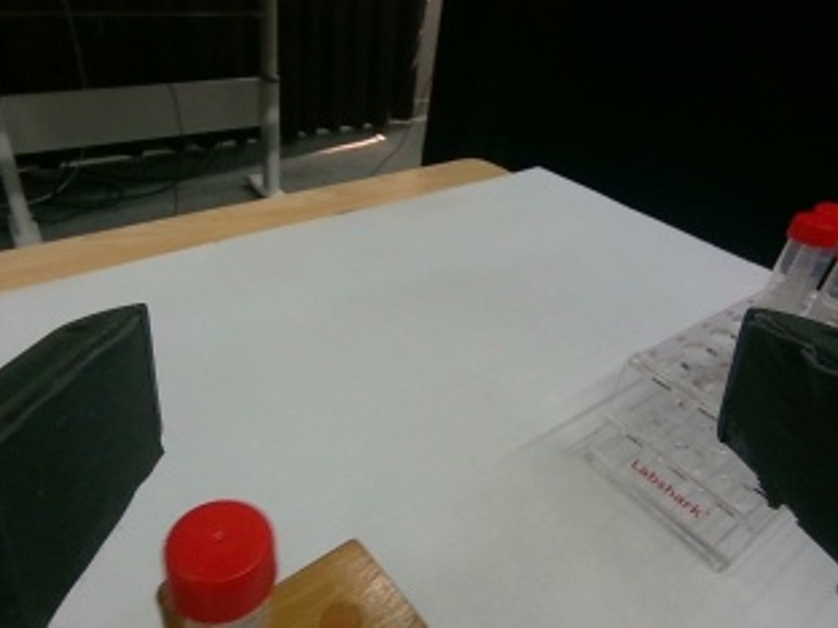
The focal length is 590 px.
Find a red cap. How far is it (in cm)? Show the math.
Location: (218, 559)
Edges: (168, 566), (272, 556)
Apparent size = √((272 − 168)² + (566 − 556)²) = 104 px
Physical size ≈ 1.9 cm
Depth = focal length × physical size ÷ apparent size = 590 × 1.9 ÷ 104 = 10.8 cm
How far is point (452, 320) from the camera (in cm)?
41.2
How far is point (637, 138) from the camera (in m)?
1.080
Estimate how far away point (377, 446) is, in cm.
30.8
